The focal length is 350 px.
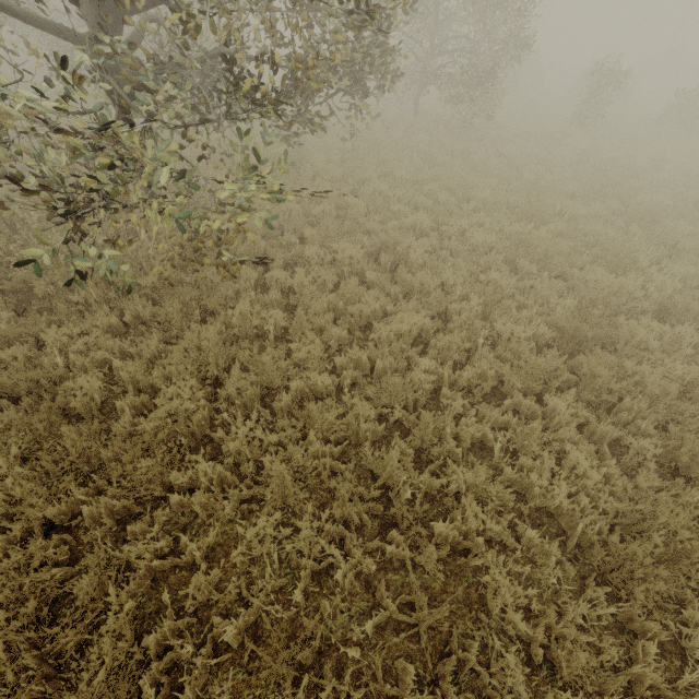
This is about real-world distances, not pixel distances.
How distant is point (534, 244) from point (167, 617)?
8.05m

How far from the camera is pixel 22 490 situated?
3.28 meters

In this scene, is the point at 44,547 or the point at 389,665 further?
the point at 44,547

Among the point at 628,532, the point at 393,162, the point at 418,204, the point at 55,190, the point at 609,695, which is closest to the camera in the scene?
the point at 609,695

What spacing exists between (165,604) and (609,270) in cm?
943

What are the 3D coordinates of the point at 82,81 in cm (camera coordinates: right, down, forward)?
(-208, -209, 273)

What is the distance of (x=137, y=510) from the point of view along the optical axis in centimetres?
365

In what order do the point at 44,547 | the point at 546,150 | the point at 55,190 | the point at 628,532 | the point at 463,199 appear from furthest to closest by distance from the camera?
the point at 546,150 → the point at 463,199 → the point at 55,190 → the point at 628,532 → the point at 44,547

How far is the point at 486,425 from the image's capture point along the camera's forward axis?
4371mm

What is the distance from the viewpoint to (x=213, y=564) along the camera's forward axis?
3355 millimetres

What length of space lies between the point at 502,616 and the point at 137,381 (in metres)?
4.88

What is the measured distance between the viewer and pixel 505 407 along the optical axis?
15.2 ft

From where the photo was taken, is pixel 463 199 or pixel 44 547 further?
pixel 463 199

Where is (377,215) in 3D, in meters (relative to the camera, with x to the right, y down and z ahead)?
(0.68, -3.28, 8.57)

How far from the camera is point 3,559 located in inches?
121

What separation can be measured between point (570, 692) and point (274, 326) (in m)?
5.17

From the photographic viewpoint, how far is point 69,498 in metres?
3.49

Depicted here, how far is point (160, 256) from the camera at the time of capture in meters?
6.71

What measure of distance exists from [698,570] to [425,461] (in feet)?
8.68

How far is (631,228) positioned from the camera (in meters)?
8.66

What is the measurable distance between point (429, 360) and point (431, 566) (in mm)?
2615

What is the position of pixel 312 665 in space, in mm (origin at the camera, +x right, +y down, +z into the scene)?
(-299, 2587, 2859)

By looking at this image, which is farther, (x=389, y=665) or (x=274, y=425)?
(x=274, y=425)
